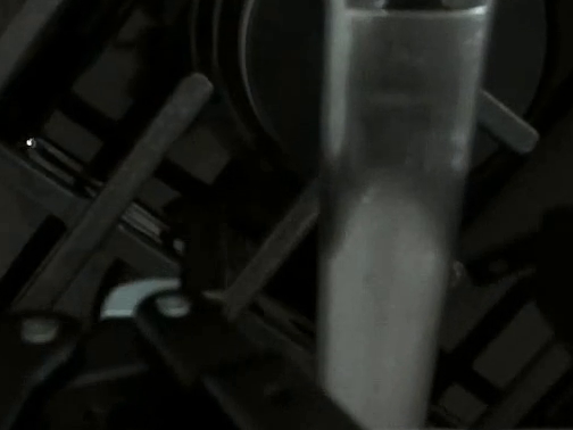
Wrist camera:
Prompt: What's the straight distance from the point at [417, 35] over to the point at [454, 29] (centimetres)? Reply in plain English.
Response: Just about 0.6 cm.

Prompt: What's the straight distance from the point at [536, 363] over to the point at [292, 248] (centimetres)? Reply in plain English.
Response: Just about 9.4 cm.

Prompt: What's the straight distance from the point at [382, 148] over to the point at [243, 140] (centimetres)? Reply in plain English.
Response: Just about 16.4 cm.

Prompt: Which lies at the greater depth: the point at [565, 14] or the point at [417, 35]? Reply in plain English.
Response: I'd go with the point at [565, 14].

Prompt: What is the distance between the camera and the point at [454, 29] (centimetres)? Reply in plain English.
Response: Roughly 13.8 cm from the viewpoint.

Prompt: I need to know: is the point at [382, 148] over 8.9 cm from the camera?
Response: yes

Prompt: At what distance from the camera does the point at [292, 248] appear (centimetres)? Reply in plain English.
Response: It's roughly 26.9 cm from the lens.

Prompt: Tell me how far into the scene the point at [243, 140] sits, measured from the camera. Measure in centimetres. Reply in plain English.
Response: That's 30.7 cm.

